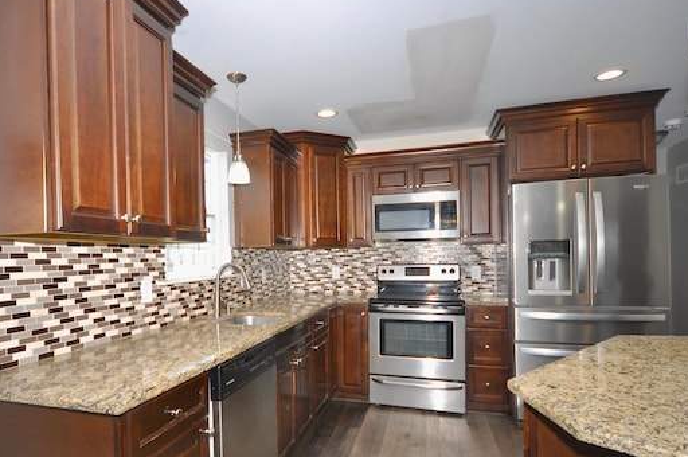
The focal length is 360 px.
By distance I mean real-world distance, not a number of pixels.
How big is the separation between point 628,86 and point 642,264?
1257 millimetres

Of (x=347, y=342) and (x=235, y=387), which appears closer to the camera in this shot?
(x=235, y=387)

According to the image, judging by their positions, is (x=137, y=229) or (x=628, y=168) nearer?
(x=137, y=229)

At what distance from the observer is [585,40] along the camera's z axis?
216 cm

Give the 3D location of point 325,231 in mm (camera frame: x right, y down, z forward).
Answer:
(-187, 42, 3435)

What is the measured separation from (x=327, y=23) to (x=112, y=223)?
4.48 ft

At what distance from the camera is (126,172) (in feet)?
4.43

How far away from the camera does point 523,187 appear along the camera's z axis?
115 inches

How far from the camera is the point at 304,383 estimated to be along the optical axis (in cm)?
241

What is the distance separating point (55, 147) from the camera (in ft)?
3.57

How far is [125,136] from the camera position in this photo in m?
1.35

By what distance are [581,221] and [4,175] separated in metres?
3.30

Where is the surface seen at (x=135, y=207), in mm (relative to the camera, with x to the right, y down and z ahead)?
(-830, -80, 1385)

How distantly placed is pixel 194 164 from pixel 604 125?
9.69 feet

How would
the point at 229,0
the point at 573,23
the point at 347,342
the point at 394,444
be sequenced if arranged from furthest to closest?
the point at 347,342, the point at 394,444, the point at 573,23, the point at 229,0

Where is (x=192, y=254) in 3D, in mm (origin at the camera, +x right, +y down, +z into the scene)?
(-1059, 187, 2444)

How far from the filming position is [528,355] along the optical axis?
2854mm

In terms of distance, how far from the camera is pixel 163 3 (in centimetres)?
152

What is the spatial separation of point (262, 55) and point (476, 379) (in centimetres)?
289

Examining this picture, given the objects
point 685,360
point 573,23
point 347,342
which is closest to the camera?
point 685,360

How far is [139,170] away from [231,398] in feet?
3.36

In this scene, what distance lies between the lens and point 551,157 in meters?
2.99

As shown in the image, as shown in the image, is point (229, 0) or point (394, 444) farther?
point (394, 444)
